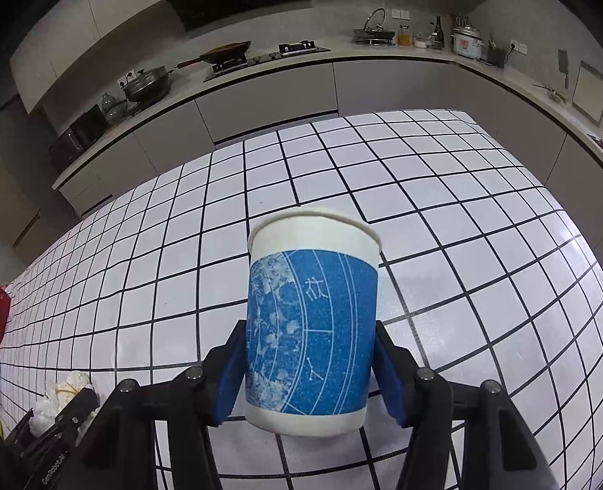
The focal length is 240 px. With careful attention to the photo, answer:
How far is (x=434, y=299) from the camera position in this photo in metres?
0.14

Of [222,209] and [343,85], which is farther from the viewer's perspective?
[343,85]

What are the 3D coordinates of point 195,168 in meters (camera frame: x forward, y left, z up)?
(0.290, 0.140, 0.103)

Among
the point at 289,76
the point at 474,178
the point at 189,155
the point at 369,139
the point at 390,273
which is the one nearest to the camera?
the point at 390,273

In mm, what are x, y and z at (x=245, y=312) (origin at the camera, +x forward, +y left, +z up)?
(157, 38, -45)

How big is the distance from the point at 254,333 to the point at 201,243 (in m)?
0.14

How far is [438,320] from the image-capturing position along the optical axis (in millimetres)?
128

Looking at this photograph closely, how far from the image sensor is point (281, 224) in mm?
101

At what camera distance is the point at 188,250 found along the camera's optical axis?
0.20 metres

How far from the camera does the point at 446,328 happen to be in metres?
0.12

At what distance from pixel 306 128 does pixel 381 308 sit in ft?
0.82

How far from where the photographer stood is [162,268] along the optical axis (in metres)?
0.20

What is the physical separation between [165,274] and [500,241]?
0.951 ft

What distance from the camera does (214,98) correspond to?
1083mm

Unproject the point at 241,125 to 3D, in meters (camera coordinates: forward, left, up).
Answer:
(1.247, 0.347, 0.693)

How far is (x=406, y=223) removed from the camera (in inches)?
6.98

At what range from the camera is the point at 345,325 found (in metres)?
0.09

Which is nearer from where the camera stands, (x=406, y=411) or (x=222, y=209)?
(x=406, y=411)

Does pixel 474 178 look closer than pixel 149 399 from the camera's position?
No

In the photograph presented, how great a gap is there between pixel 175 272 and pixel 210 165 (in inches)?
6.24

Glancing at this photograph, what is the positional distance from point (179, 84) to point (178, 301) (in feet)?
6.01

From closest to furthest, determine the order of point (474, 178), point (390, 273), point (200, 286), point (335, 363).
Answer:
point (335, 363) → point (390, 273) → point (200, 286) → point (474, 178)

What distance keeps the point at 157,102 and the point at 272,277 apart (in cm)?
162.2
